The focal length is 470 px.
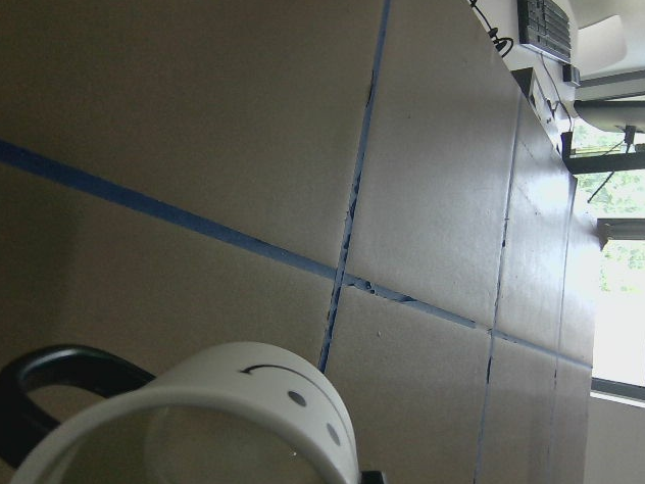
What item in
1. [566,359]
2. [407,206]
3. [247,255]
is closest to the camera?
[247,255]

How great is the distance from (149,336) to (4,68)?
0.15m

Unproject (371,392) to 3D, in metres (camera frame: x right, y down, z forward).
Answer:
(0.048, 0.146, 0.460)

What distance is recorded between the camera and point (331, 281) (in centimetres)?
40.5

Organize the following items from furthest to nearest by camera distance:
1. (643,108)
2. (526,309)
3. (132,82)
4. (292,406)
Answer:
1. (643,108)
2. (526,309)
3. (132,82)
4. (292,406)

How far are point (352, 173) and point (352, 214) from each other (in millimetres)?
37

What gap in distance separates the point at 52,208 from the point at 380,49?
1.086ft

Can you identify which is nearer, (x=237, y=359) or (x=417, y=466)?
(x=237, y=359)

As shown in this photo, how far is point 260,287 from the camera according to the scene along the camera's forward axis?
0.34 meters

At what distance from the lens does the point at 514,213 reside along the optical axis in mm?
758

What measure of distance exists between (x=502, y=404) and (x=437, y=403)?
231 millimetres

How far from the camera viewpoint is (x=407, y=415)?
51.4 cm

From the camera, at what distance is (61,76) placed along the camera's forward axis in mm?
235

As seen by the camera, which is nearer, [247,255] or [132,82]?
[132,82]

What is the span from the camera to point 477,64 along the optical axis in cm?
62.6

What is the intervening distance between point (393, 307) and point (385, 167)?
142 mm

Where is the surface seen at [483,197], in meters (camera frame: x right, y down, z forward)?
(0.223, -0.062, 0.657)

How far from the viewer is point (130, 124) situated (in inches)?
10.36

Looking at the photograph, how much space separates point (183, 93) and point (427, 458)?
48.1 centimetres

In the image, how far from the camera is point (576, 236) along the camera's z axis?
1.07m

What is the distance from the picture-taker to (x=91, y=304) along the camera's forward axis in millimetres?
250

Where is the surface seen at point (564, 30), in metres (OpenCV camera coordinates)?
(0.678, -0.593, 1.324)

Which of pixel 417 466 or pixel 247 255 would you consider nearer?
pixel 247 255
